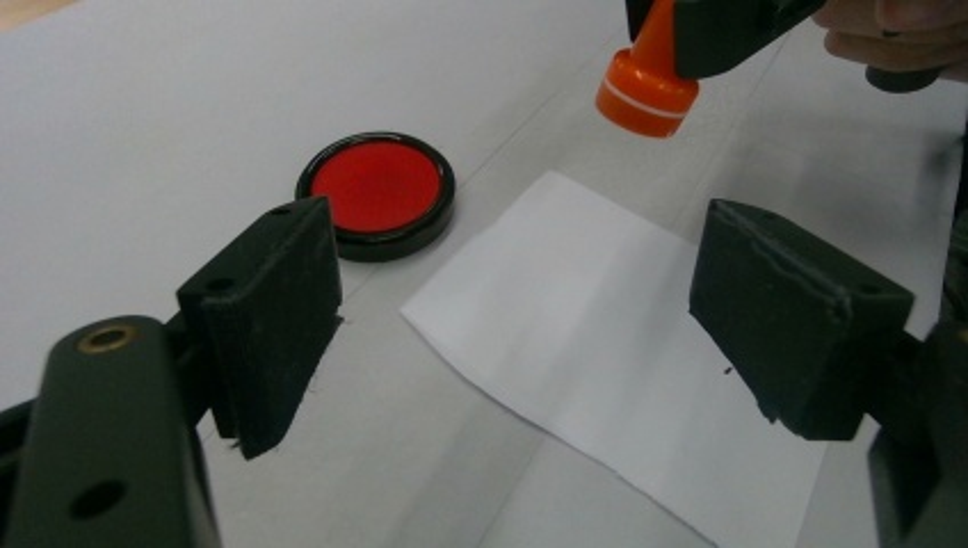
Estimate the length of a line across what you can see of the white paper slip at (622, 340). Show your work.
Real span ~ 15.1 cm
Edge pixels: (471, 241), (818, 469)
Apparent span = sqrt((818 - 471)**2 + (469 - 241)**2) = 415 px
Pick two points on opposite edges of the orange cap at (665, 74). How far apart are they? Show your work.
Real span ~ 2.3 cm
Edge pixels: (626, 51), (698, 94)
Apparent span = sqrt((698 - 626)**2 + (94 - 51)**2) = 84 px
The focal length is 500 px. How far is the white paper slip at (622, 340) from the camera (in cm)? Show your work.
Depth = focal length * real span / apparent span = 500 * 15.1 / 415 = 18.2 cm
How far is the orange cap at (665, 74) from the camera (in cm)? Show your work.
Depth = focal length * real span / apparent span = 500 * 2.3 / 84 = 13.7 cm
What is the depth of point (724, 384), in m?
0.18
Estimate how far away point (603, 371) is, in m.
0.18
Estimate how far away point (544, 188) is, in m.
0.24
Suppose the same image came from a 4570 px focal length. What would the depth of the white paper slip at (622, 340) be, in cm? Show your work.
Depth = focal length * real span / apparent span = 4570 * 15.1 / 415 = 166.3 cm
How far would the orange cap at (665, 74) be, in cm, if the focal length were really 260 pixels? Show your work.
Depth = focal length * real span / apparent span = 260 * 2.3 / 84 = 7.1 cm
